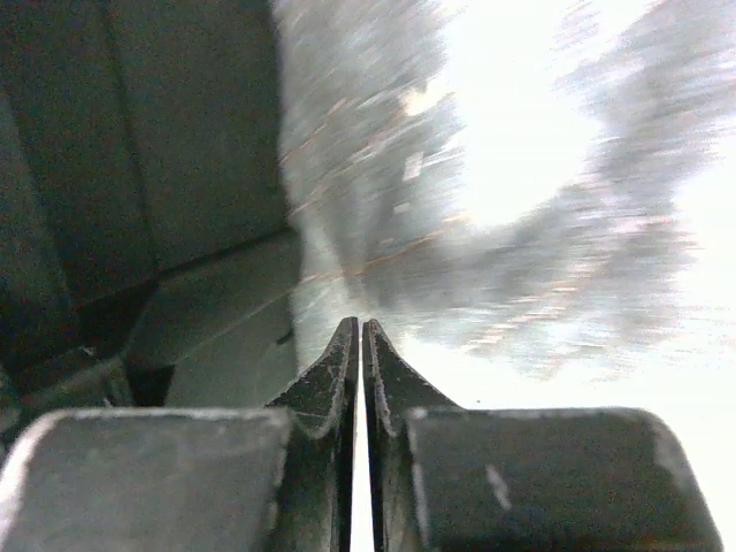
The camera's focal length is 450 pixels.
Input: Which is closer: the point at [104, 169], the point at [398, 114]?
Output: The point at [104, 169]
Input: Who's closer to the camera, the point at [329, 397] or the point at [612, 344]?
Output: The point at [329, 397]
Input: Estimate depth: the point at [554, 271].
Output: Around 12 centimetres
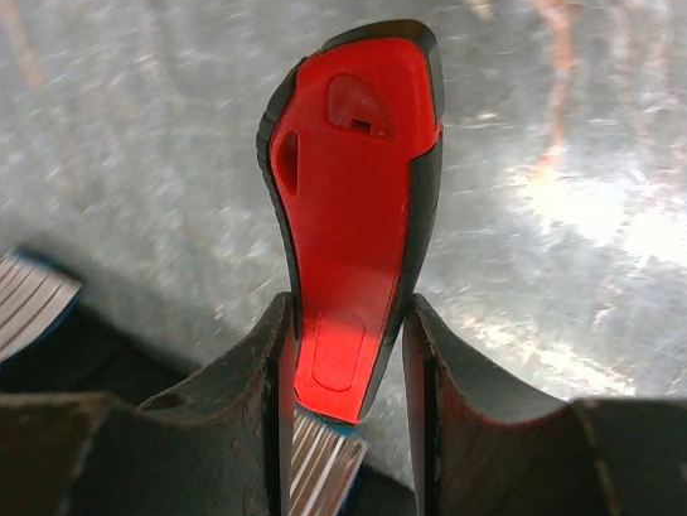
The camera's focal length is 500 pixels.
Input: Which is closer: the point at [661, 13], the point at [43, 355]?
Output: The point at [661, 13]
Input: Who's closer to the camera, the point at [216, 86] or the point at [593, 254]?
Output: The point at [593, 254]
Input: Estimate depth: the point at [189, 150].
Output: Around 25 centimetres
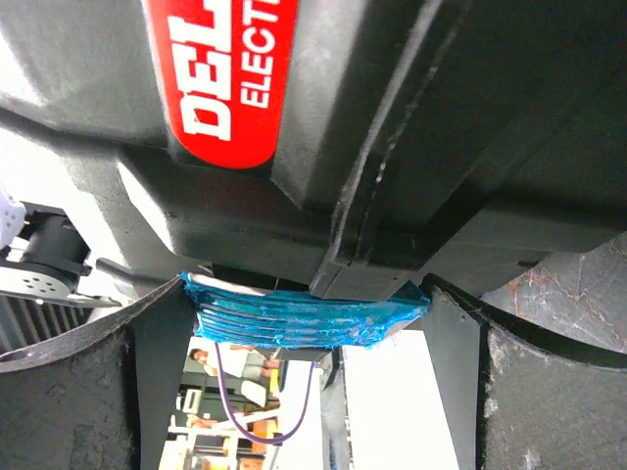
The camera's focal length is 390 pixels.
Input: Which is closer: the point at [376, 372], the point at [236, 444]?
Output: The point at [376, 372]
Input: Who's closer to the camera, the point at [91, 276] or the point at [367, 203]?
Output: The point at [367, 203]
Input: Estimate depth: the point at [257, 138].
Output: Around 8 centimetres
